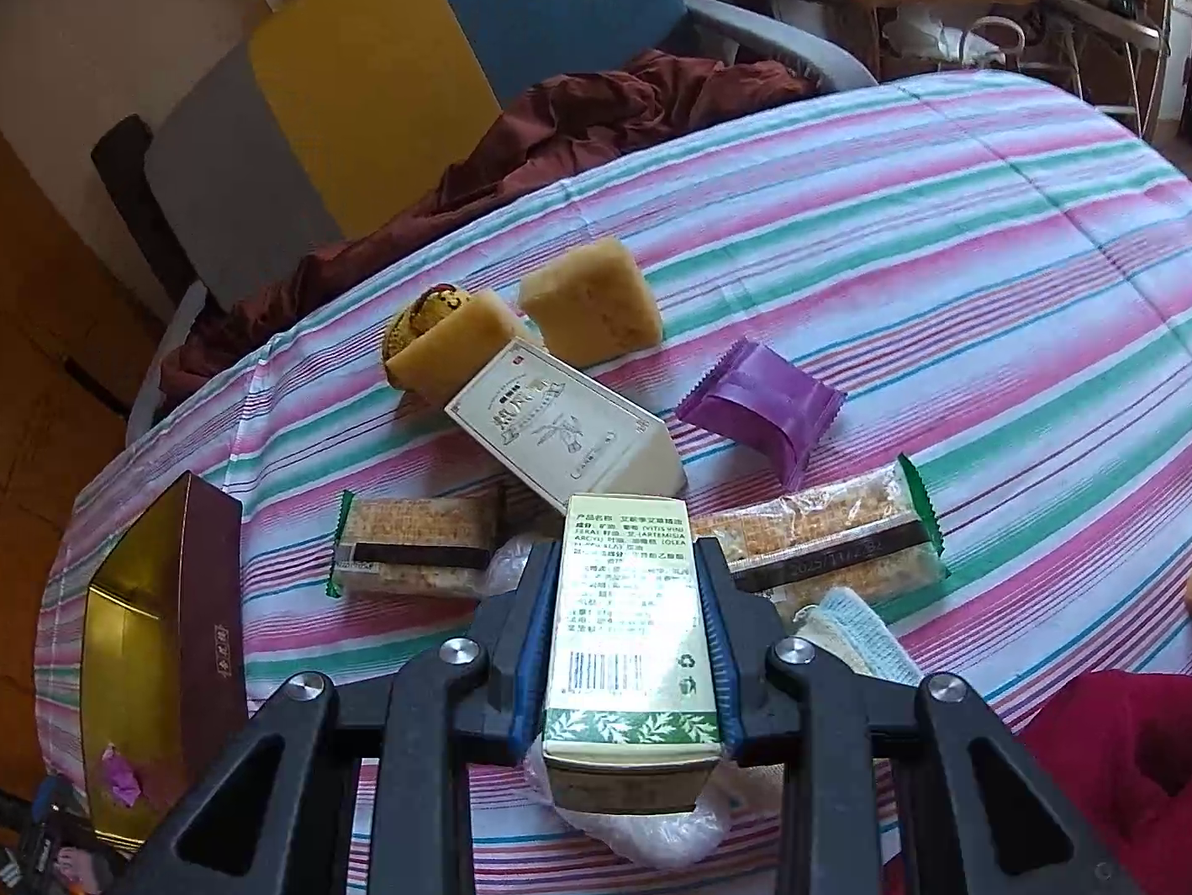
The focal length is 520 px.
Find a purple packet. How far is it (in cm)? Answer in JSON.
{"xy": [754, 399], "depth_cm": 20.7}
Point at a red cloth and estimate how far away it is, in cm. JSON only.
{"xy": [577, 121], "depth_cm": 52.3}
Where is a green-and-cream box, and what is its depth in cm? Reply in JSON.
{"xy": [628, 722], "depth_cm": 6.9}
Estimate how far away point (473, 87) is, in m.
0.730
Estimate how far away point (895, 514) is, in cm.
17.3
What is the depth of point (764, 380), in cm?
21.2
